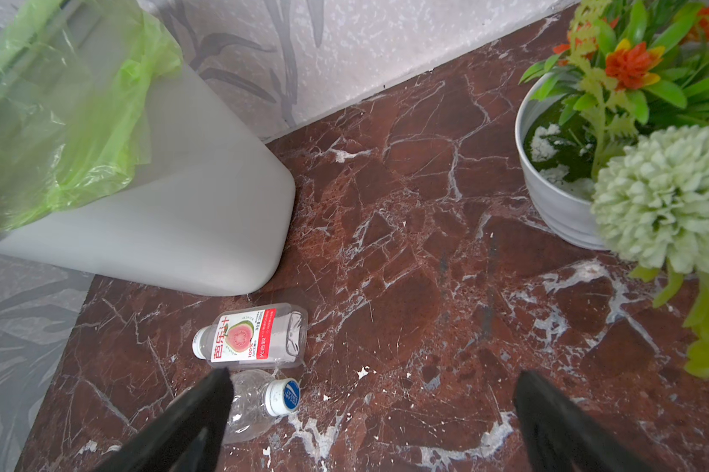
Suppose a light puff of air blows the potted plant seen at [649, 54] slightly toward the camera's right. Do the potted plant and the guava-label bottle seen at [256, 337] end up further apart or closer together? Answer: further apart
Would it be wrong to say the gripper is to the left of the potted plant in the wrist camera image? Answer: no
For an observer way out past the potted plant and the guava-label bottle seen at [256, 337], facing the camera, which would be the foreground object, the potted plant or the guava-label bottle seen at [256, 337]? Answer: the guava-label bottle
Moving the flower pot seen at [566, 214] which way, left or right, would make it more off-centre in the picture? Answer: right
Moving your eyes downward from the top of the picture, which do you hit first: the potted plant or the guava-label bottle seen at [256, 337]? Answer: the potted plant
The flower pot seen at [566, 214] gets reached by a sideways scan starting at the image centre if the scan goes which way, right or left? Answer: right
